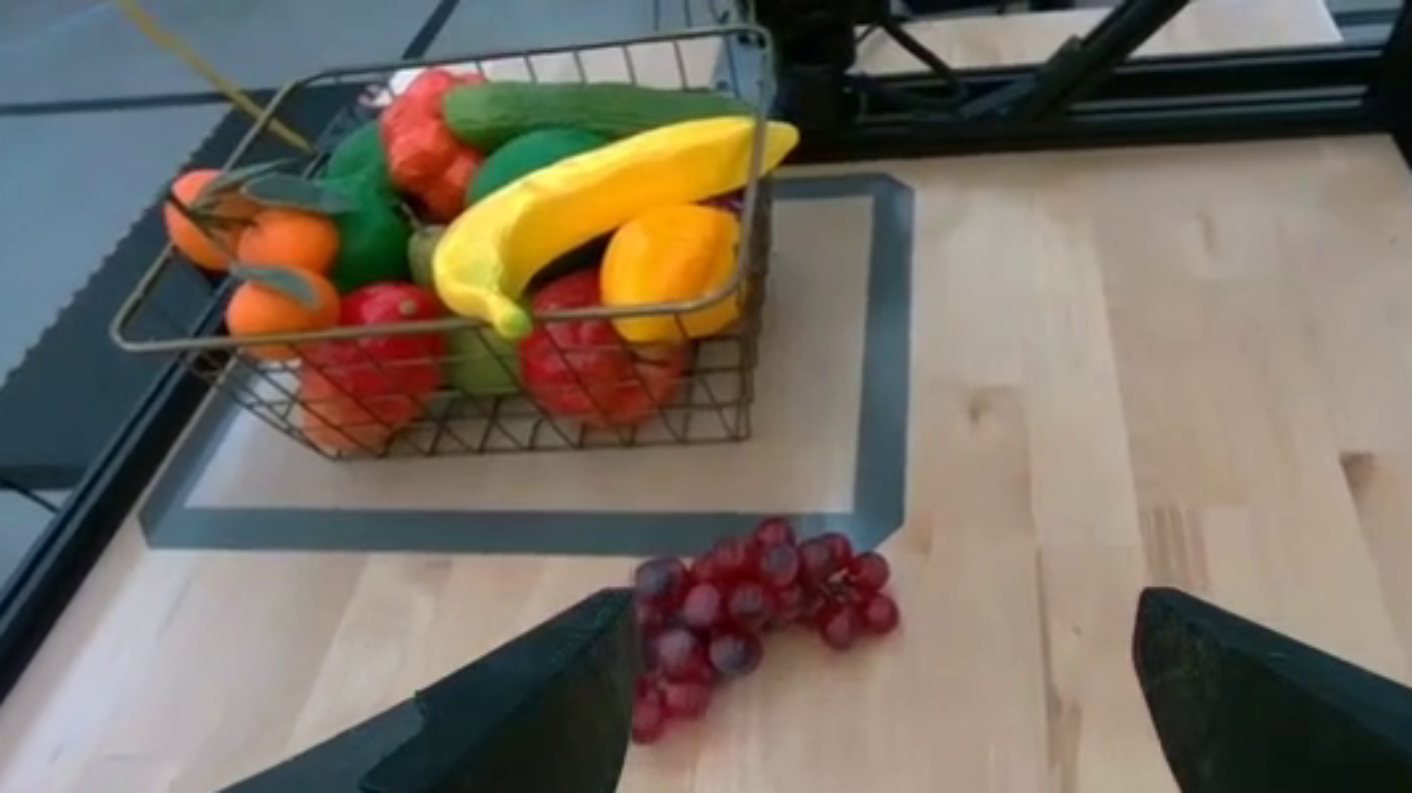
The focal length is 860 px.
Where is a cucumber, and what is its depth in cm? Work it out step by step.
Location: (493, 109)
Endpoints: (448, 121), (717, 94)
Apparent span = sqrt((717 - 448)^2 + (121 - 94)^2) = 270 px
Actual span: about 13.4 cm
Distance = focal length * actual span / apparent span = 860 * 13.4 / 270 = 42.7 cm
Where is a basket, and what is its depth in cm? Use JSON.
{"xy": [670, 395], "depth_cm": 45.8}
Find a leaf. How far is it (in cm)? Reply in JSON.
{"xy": [276, 276], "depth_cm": 35.0}
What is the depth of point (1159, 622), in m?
0.102
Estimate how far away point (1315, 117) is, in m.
0.522
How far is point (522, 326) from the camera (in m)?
0.301
